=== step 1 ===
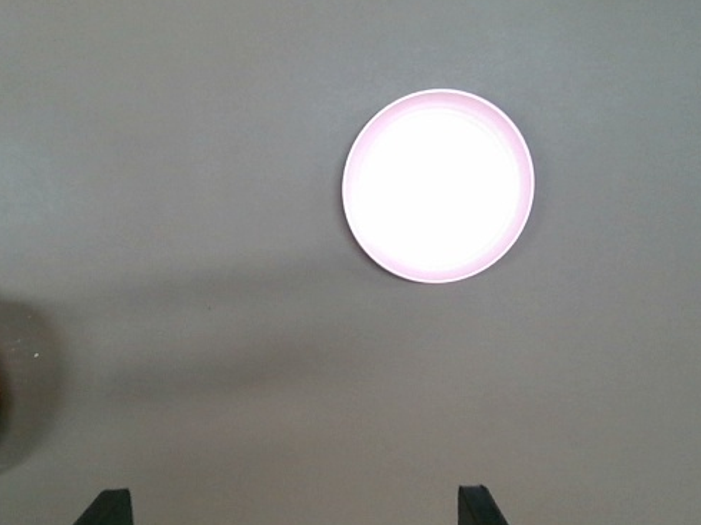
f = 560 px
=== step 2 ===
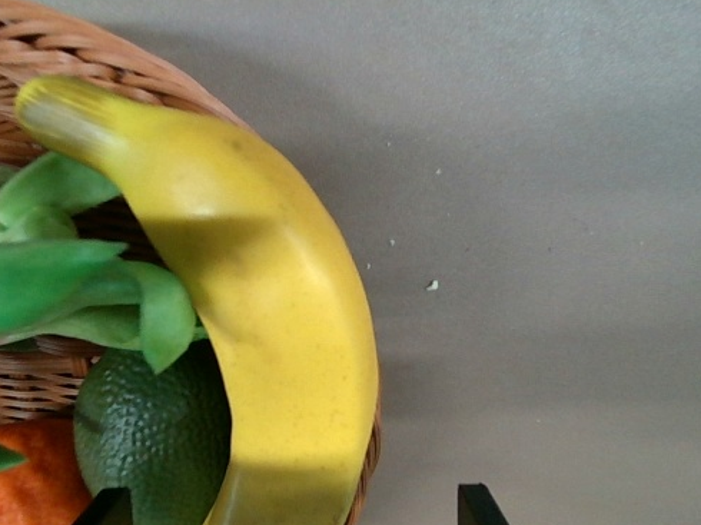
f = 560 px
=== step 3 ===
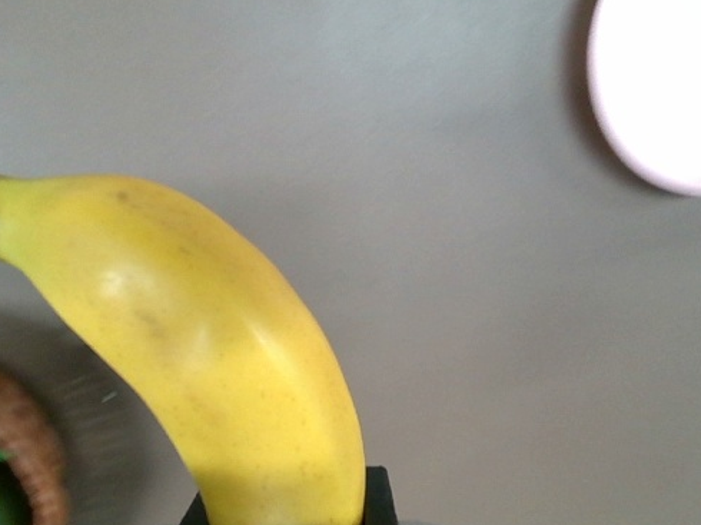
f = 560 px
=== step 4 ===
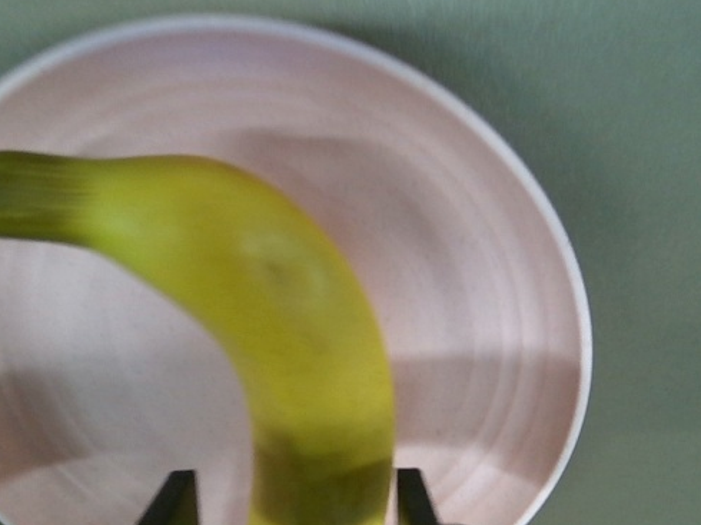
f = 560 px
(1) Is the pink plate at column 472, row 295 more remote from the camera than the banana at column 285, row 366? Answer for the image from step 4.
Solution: Yes
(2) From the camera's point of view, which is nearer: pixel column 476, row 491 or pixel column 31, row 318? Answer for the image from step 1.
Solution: pixel column 476, row 491
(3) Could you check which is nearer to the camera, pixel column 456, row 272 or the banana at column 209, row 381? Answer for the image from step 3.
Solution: banana at column 209, row 381
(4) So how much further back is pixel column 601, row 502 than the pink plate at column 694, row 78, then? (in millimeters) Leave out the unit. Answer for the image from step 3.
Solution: 89
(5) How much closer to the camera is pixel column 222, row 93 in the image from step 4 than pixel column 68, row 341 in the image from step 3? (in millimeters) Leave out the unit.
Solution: 241
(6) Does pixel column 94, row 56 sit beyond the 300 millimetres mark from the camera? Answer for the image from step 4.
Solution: No
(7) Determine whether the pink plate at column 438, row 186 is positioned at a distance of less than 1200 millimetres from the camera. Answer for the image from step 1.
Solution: Yes
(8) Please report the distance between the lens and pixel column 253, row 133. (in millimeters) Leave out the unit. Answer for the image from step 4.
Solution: 153
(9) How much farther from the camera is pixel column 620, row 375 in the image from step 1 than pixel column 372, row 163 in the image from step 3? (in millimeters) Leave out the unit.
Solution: 252
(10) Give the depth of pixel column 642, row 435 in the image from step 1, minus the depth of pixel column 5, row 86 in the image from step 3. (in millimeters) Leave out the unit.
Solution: 300
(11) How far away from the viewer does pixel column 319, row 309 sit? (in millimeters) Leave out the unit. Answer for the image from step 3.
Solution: 405
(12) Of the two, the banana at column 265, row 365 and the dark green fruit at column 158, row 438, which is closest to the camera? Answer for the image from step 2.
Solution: banana
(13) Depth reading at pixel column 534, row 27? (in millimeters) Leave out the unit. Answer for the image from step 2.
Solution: 202
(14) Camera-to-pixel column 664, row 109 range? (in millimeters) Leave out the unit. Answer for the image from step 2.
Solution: 209
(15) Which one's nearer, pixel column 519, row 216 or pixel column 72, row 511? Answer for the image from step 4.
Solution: pixel column 519, row 216
